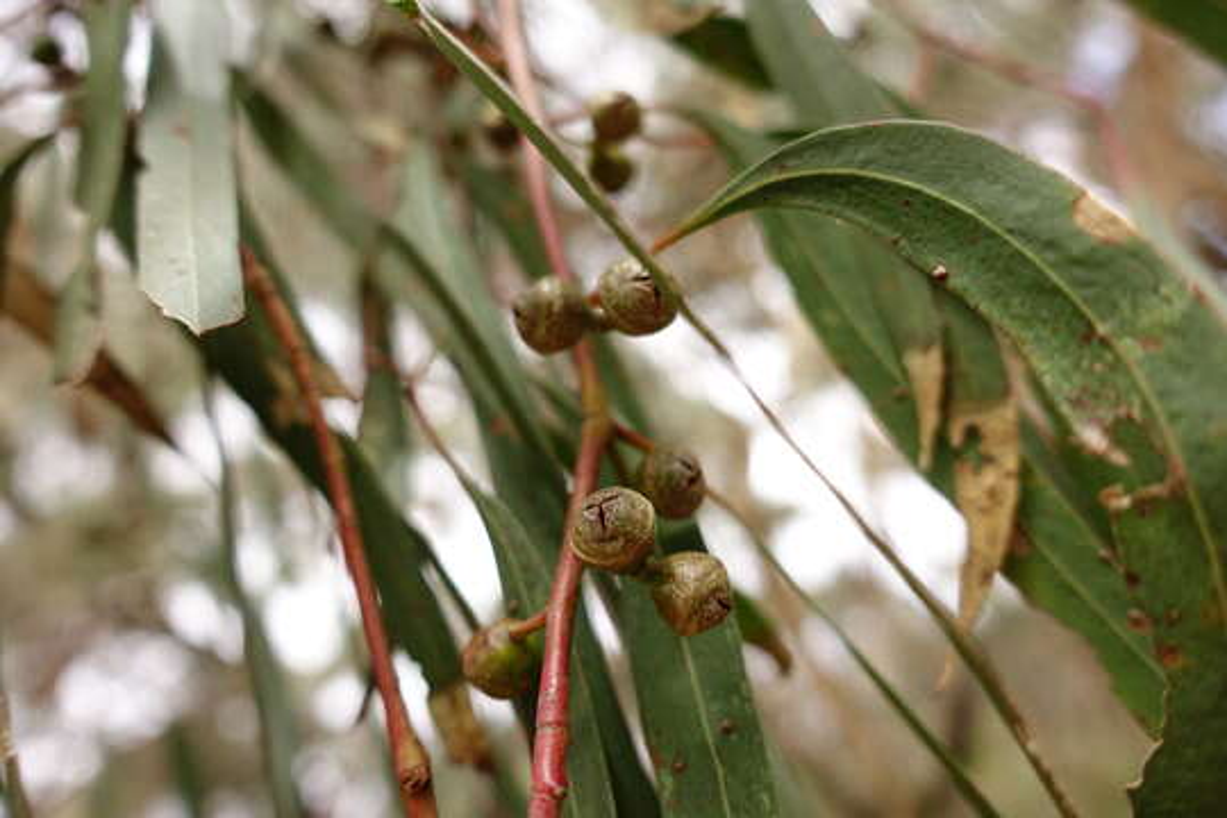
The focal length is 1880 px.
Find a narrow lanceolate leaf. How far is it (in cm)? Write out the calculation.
Location: (894, 412)
Opposite edges: (707, 117), (1162, 694)
Apparent size = sqrt((1162 - 707)^2 + (694 - 117)^2) = 735 px
Actual size ≈ 7.1 cm
Distance = focal length * actual size / apparent size = 1880 * 7.1 / 735 = 18.2 cm
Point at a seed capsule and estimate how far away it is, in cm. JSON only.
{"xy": [635, 298], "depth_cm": 16.4}
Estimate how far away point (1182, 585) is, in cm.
15.6
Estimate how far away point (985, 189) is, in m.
0.162
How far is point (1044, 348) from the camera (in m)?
0.158
